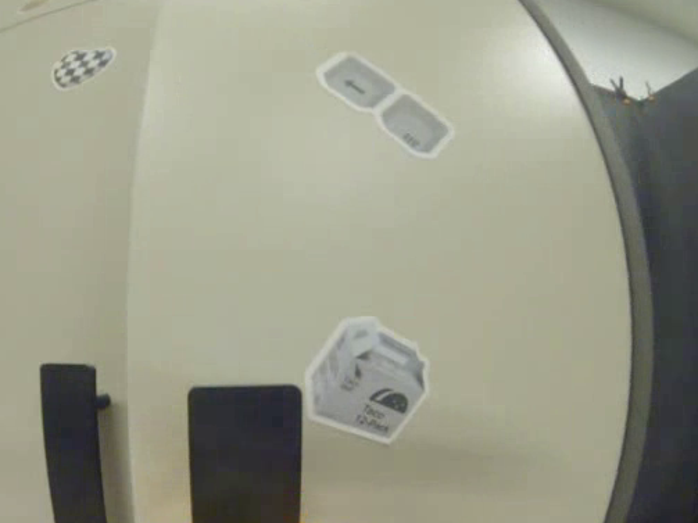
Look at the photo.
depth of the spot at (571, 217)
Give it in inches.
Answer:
7.5 inches
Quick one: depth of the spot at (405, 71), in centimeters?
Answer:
20.0 centimeters
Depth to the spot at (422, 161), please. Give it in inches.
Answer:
7.5 inches
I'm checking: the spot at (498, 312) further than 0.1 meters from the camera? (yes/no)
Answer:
Yes
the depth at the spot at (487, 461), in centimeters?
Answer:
16.4 centimeters
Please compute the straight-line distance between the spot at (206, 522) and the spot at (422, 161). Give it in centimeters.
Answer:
17.7 centimeters
